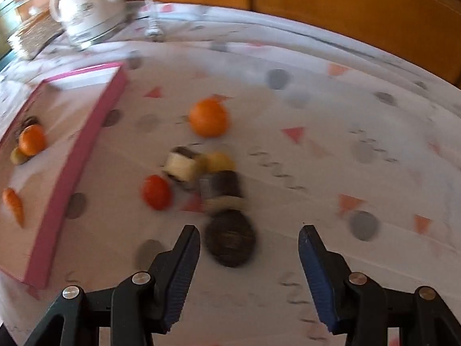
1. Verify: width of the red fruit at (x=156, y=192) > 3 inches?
No.
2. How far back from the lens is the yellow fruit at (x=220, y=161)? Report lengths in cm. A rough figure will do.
22 centimetres.
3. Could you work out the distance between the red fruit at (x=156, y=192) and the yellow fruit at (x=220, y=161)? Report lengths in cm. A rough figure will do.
6 centimetres.
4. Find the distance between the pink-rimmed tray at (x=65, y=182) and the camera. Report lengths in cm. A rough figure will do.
20 centimetres.
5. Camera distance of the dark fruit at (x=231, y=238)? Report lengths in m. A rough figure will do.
0.18 metres.
